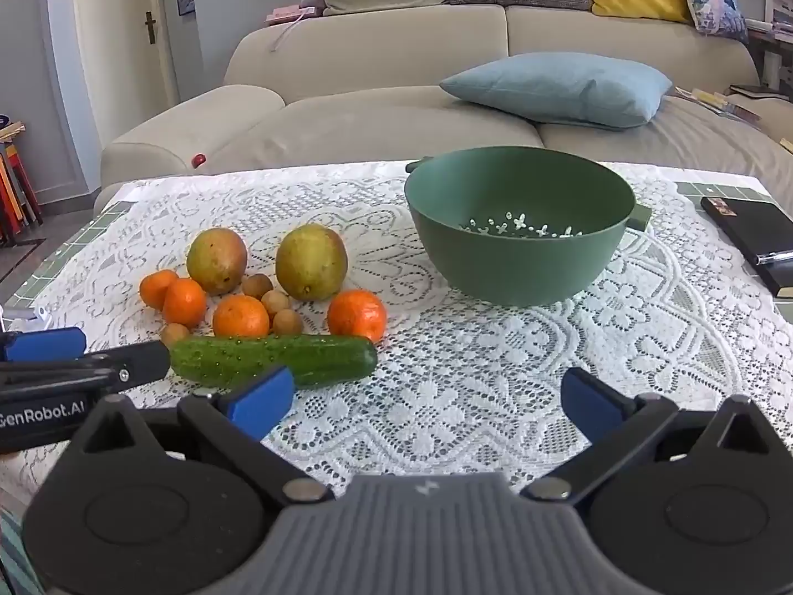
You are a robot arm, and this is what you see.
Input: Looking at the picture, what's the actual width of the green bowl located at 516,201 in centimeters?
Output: Probably around 15.5 cm.
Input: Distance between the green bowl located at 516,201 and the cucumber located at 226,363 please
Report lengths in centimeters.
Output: I get 32.5 cm.
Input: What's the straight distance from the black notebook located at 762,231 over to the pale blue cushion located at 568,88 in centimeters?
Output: Just about 46.5 cm.
